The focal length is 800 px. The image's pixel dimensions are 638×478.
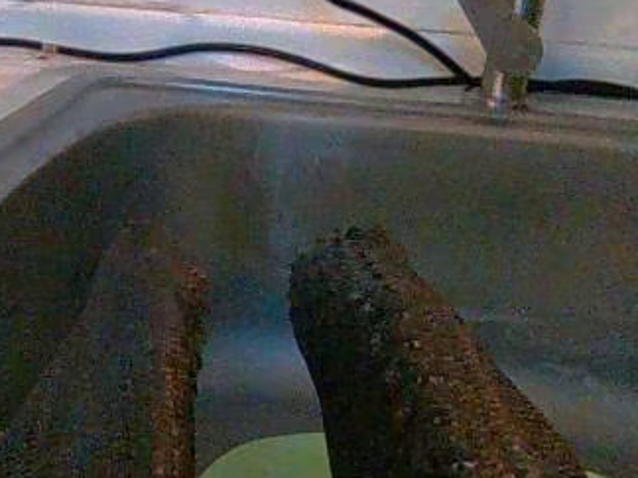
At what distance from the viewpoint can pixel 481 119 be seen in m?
0.47

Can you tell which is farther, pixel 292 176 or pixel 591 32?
pixel 591 32

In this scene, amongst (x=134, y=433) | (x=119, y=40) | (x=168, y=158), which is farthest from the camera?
(x=119, y=40)

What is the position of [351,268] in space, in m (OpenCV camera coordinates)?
(0.004, 0.003, 0.093)

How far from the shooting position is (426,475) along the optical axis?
0.07m

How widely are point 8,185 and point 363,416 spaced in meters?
0.24

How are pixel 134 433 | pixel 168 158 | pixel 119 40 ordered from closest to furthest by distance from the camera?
pixel 134 433, pixel 168 158, pixel 119 40

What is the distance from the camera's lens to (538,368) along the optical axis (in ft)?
1.64

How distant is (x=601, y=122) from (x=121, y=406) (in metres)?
0.47

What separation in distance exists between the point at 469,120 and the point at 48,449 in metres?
0.43

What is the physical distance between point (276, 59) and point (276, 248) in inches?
5.36

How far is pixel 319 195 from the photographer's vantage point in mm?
469

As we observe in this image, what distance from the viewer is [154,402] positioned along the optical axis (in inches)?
2.64

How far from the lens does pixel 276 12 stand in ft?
1.74

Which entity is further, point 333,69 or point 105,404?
point 333,69

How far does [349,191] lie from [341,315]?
0.38 metres

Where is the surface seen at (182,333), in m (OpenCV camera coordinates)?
(-0.014, 0.010, 0.080)

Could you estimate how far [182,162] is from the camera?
0.43 m

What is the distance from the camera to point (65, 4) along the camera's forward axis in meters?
0.52

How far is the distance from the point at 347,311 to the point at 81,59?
47.0 centimetres

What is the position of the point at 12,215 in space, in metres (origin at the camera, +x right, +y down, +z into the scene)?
(-0.116, -0.009, 0.286)

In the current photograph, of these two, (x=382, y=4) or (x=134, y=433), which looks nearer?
(x=134, y=433)

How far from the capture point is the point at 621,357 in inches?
19.68
